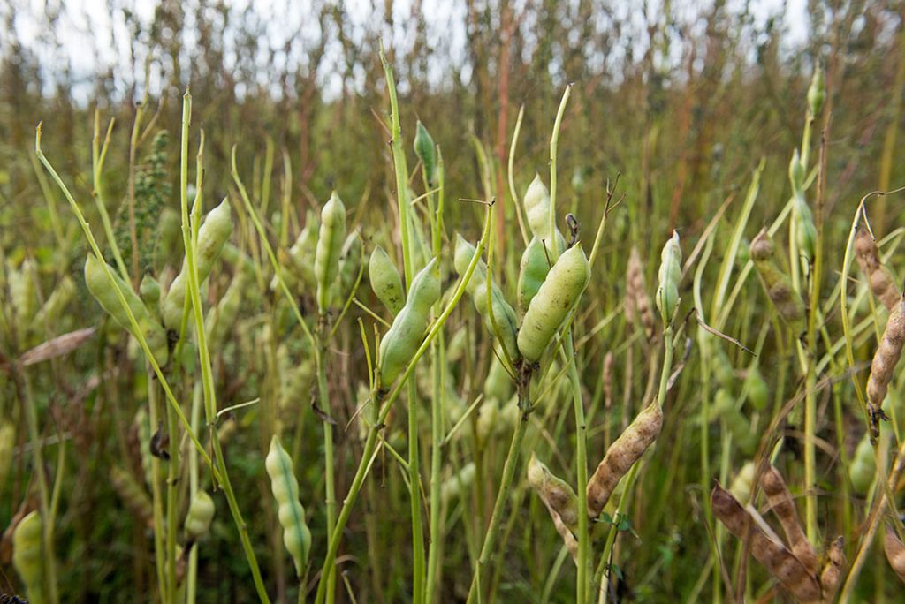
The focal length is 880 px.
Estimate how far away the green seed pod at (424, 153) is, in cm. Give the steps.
Edges: (416, 122), (435, 180)
Actual span ~ 2.6 cm
Span in the image = sqrt((435 - 416)**2 + (180 - 122)**2) = 61 px
Distance = focal length * actual span / span in the image = 880 * 2.6 / 61 = 37.5 cm
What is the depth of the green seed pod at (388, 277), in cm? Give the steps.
Edges: (374, 247), (396, 315)
Actual span ~ 2.6 cm
Span in the image = sqrt((396 - 374)**2 + (315 - 247)**2) = 71 px
Distance = focal length * actual span / span in the image = 880 * 2.6 / 71 = 32.2 cm
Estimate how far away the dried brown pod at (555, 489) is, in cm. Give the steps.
Edges: (528, 464), (578, 518)
Actual span ~ 2.9 cm
Span in the image = sqrt((578 - 528)**2 + (518 - 464)**2) = 74 px
Distance = focal length * actual span / span in the image = 880 * 2.9 / 74 = 34.5 cm
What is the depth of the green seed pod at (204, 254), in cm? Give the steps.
Edges: (229, 203), (165, 325)
Actual span ~ 5.9 cm
Span in the image = sqrt((229 - 165)**2 + (325 - 203)**2) = 138 px
Distance = focal length * actual span / span in the image = 880 * 5.9 / 138 = 37.6 cm
